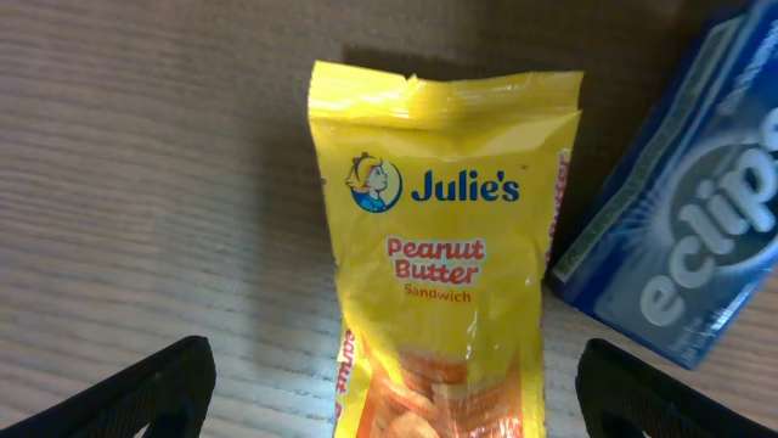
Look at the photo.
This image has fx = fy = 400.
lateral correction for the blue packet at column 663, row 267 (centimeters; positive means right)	6.2
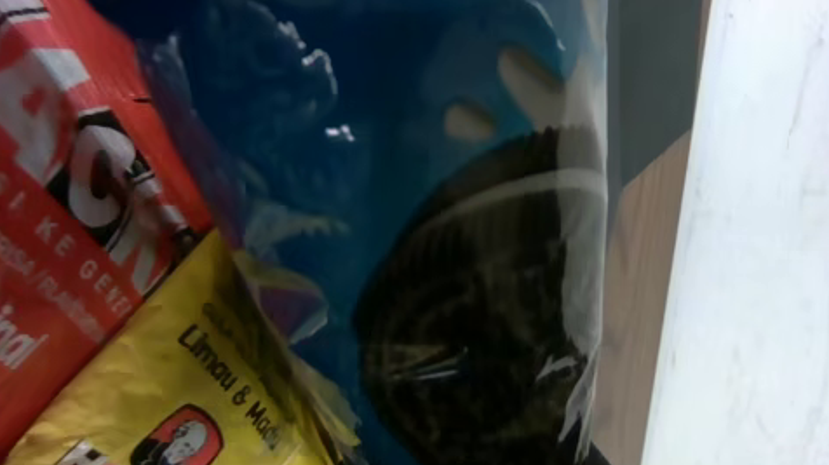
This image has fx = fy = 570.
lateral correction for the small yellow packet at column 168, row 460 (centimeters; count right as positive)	-6.1
